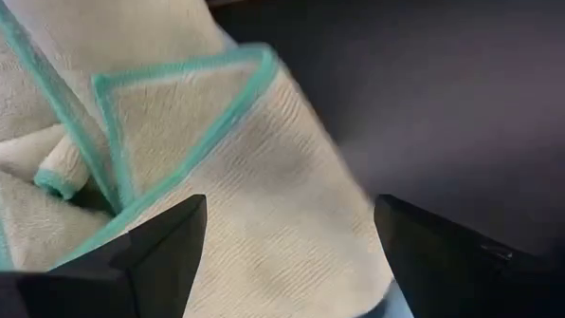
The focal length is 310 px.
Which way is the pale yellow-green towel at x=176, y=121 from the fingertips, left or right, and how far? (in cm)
4.7 centimeters to the left
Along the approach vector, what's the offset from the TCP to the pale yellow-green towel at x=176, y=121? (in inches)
1.2 inches
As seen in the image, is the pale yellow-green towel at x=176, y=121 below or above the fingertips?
above
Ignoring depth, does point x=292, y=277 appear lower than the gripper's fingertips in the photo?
yes
